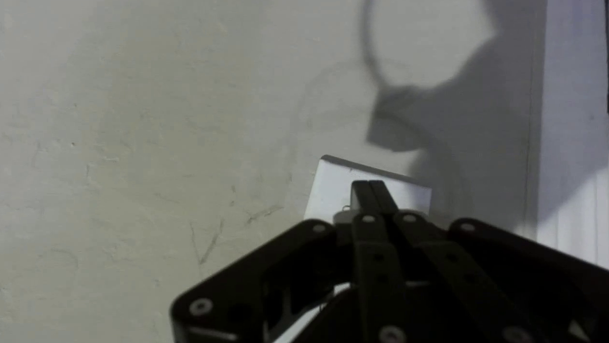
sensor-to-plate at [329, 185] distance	242 millimeters
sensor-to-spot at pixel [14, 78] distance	252 millimeters
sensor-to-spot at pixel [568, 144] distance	269 millimeters
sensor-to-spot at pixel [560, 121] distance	275 millimeters
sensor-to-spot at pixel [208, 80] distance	262 millimeters
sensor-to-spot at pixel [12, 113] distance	243 millimeters
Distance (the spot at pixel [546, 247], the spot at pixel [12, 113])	311 millimeters
